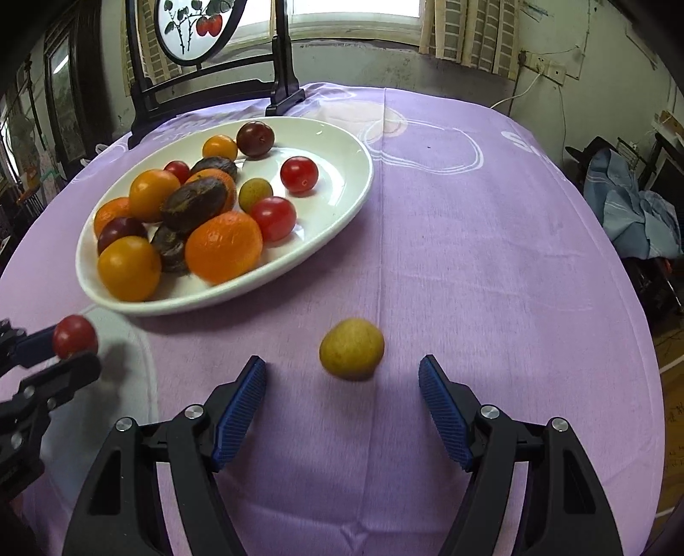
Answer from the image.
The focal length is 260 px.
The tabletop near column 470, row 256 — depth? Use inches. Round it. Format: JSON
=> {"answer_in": 6}
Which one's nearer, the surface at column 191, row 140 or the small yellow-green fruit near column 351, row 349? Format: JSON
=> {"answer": "small yellow-green fruit near column 351, row 349"}
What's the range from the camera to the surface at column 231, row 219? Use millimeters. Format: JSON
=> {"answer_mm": 121}
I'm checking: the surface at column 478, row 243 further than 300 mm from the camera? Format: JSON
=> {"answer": false}
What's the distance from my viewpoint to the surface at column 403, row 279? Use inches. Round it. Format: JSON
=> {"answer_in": 6}
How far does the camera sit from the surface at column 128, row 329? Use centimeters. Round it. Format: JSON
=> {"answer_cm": 13}
